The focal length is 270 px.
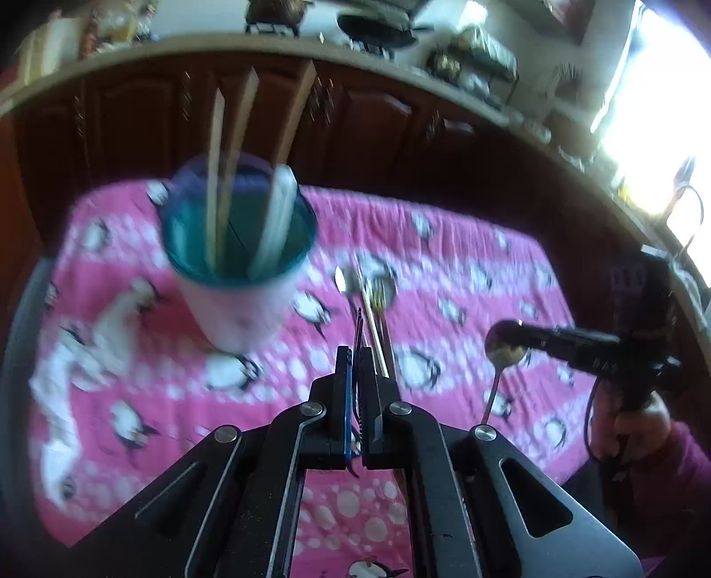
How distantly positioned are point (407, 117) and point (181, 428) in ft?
3.30

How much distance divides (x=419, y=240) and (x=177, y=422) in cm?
37.5

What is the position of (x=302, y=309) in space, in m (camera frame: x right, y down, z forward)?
(-0.052, 0.020, 0.288)

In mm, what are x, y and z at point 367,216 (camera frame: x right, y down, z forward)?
(21, -102, 367)

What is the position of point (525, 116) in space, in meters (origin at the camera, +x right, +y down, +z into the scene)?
(1.036, -1.037, 1.142)

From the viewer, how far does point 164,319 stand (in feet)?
0.74

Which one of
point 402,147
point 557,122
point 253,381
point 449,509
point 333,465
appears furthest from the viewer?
point 557,122

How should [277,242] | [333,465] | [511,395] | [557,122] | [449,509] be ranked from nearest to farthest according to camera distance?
[449,509], [333,465], [277,242], [511,395], [557,122]

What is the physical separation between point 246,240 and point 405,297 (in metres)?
0.21

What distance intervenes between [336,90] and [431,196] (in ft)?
2.05

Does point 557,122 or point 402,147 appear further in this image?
point 557,122

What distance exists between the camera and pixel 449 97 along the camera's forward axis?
743mm

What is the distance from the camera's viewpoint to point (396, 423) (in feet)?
0.24

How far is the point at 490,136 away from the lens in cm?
92.2

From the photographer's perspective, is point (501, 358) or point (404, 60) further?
point (404, 60)

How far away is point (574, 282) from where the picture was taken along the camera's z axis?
71.7 centimetres

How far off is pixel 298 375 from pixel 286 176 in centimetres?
16.9

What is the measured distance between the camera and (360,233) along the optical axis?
1.198 feet

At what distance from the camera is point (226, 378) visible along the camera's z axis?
214 mm

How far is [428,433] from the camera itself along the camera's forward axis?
0.07 m

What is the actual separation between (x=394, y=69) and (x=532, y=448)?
3.153 feet

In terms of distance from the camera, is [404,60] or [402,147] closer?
[402,147]

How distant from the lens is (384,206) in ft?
1.24
